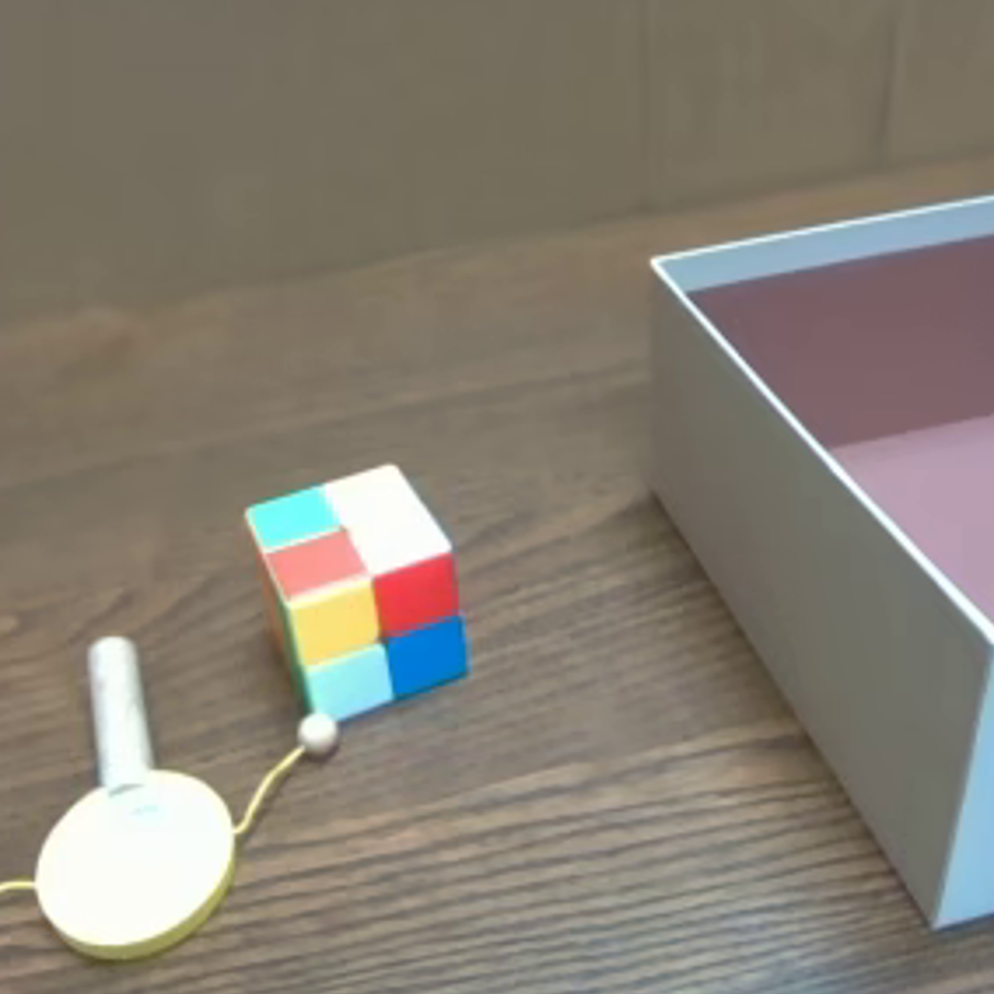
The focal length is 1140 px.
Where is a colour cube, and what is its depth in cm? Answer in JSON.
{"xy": [355, 547], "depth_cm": 32.4}
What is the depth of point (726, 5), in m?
0.589
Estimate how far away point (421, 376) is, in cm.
50.6
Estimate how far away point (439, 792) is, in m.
0.312
